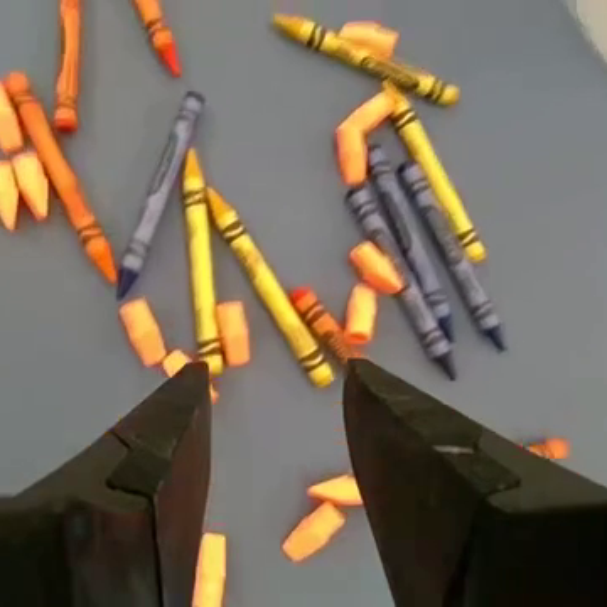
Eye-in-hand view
Is the orange crayon at pixel column 17, row 85 past the 40 centimetres mark from the gripper's fingertips when measured in a straight line?
=> no
State whether the orange crayon at pixel column 17, row 85 lies to the right or left of the yellow crayon at pixel column 228, row 221 as seen in the image.
=> left
Tell me if the orange crayon at pixel column 17, row 85 is up or down from the yellow crayon at pixel column 228, row 221 in this photo.
=> up
